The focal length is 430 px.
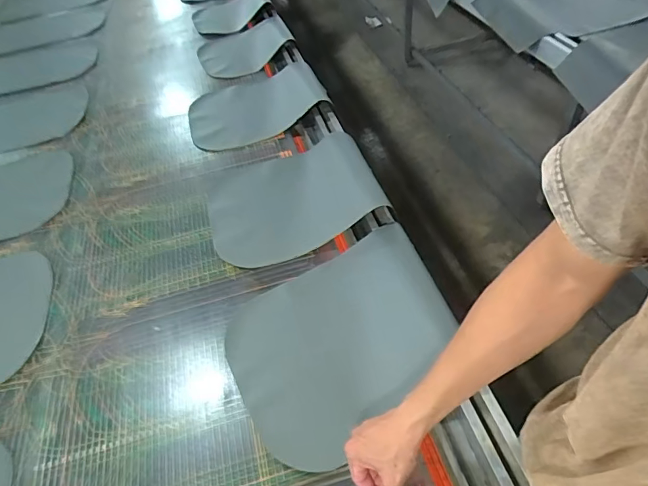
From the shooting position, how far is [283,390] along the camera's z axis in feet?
2.268

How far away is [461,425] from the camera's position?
2.011 feet

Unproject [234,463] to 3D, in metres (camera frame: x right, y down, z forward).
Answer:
(-0.126, 0.312, 0.612)

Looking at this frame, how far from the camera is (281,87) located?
1.447 meters

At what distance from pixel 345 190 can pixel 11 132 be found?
130.4cm

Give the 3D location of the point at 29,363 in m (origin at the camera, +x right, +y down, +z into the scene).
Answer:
(-0.515, 0.211, 0.761)

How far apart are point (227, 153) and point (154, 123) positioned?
37.6 centimetres

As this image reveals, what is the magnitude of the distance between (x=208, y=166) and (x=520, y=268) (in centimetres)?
88.0

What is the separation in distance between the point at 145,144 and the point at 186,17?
1.079 m

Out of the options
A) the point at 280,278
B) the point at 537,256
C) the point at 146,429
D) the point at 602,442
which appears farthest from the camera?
the point at 280,278

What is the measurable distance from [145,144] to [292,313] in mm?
790

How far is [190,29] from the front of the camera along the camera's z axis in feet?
6.339

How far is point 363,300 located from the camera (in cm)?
74.1

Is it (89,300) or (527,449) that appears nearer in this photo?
(527,449)

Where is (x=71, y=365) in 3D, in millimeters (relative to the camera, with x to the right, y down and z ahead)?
(-436, 211, 749)

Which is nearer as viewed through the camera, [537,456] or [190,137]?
[537,456]

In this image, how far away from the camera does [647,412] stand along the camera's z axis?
25.3 cm

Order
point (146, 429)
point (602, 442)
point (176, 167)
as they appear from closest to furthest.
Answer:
point (602, 442), point (146, 429), point (176, 167)

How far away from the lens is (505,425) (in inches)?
23.07

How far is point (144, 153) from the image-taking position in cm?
120.8

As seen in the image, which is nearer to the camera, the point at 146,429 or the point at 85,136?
the point at 146,429

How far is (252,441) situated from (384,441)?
8.61 inches

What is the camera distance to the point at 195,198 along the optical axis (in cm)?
102.6
